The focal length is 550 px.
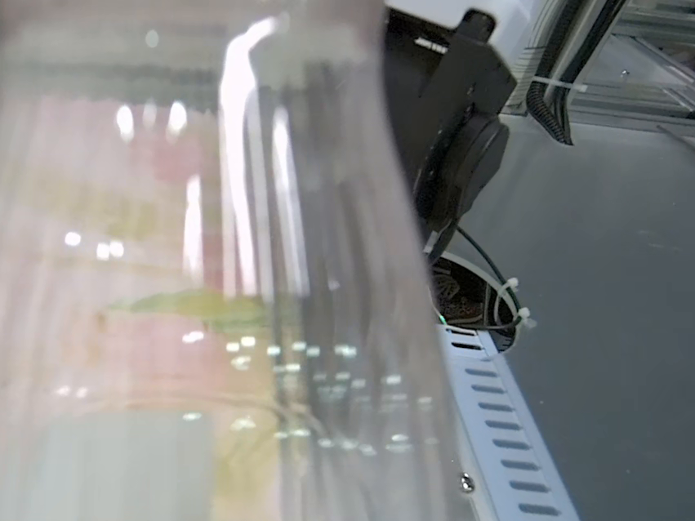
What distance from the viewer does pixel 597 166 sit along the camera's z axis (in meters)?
0.61

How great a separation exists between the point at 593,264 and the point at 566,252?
0.02m

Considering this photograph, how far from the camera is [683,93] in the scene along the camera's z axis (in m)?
0.84

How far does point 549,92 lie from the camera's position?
65.6 centimetres

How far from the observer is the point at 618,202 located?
1.848 ft

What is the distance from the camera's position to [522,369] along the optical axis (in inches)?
14.43

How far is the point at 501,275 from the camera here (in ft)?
1.41

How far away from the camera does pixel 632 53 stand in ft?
3.05

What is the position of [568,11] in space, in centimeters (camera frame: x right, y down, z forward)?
(18.6, -21.1, 62.2)

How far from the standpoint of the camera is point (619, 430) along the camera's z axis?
0.35 metres

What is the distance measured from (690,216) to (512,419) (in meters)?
0.32

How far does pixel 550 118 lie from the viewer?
652 mm

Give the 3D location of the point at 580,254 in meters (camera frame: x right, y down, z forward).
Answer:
(0.159, -0.001, 0.484)

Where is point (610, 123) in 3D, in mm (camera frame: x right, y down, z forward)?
(253, -128, 706)
